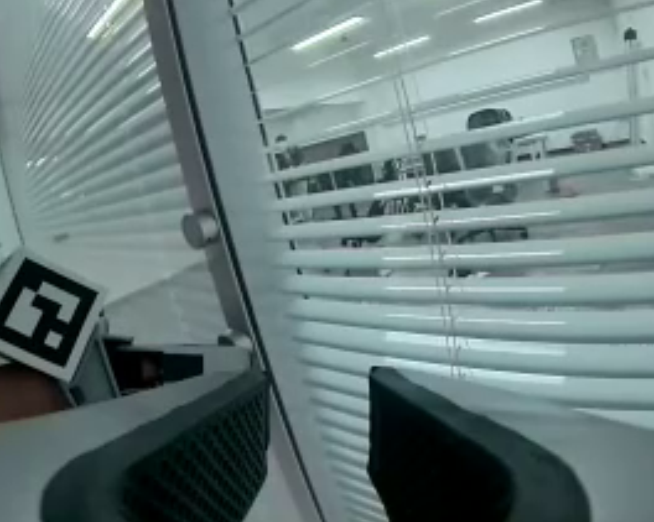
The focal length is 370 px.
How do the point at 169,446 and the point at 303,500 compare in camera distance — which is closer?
the point at 169,446

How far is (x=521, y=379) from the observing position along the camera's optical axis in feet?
0.761

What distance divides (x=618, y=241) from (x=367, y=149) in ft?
0.511

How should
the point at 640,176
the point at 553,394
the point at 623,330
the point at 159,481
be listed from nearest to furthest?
the point at 159,481, the point at 640,176, the point at 623,330, the point at 553,394

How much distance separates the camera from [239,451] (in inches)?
3.87

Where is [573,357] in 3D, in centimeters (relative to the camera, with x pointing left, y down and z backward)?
(-14.6, 6.3, -20.6)

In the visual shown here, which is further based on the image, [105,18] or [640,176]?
[105,18]

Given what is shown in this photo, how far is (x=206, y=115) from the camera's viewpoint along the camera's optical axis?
27.3cm

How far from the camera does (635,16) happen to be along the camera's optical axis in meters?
0.119

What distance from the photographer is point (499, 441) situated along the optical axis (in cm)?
7.2

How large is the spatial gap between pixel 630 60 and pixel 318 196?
0.694 feet

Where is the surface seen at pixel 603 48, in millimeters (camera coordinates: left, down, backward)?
(-133, -94, -135)

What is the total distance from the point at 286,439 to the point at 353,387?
0.314ft

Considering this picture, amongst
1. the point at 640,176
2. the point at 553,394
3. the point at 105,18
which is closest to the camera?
the point at 640,176

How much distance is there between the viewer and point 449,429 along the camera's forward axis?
7.9 cm

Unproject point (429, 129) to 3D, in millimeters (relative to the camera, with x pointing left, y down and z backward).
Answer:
(-61, -75, -206)

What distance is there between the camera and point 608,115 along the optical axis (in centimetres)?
14.8

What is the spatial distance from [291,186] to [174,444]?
0.766 ft

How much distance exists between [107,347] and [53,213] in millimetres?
669

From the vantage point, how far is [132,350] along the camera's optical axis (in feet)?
0.766

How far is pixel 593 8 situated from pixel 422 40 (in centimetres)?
9.2

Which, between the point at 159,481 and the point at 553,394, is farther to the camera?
the point at 553,394

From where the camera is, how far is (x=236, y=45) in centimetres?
25.6
